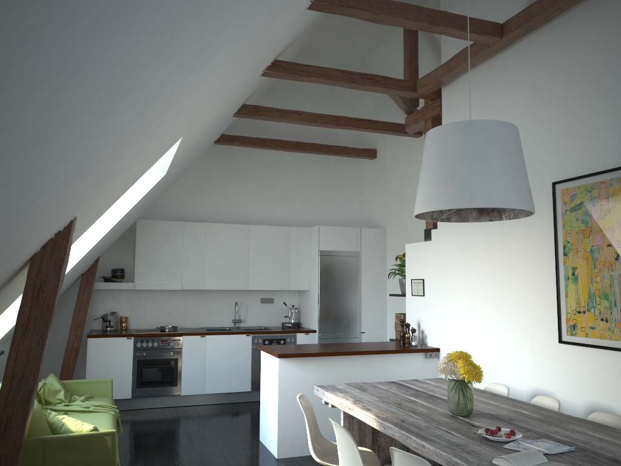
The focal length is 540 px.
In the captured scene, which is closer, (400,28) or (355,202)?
(400,28)

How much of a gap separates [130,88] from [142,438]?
4566mm

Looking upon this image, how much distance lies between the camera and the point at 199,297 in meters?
7.62

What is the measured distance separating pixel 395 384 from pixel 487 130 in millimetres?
2077

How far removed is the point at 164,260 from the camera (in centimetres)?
706

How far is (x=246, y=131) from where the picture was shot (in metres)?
8.08

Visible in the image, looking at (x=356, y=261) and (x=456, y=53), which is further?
(x=356, y=261)

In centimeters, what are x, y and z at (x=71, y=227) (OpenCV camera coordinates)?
(-118, -3, 267)

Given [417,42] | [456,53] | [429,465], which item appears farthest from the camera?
[417,42]

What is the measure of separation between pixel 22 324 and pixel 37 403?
1.27 metres

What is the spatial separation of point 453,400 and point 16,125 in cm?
270

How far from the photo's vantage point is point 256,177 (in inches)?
318

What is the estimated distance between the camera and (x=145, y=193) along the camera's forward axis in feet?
16.8

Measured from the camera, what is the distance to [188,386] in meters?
6.75

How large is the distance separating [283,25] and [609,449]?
3.06m

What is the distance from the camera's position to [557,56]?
160 inches

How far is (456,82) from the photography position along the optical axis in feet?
17.3

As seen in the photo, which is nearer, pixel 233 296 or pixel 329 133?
pixel 233 296

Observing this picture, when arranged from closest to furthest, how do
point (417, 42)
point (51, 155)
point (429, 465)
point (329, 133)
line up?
1. point (51, 155)
2. point (429, 465)
3. point (417, 42)
4. point (329, 133)

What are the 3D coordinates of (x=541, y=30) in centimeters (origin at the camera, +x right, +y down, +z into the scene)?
(181, -159, 422)

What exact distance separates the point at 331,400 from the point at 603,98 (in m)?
2.76

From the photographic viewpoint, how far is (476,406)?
3.36 metres

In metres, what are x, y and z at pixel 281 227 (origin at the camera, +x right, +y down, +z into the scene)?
(-0.42, -0.07, 7.65)
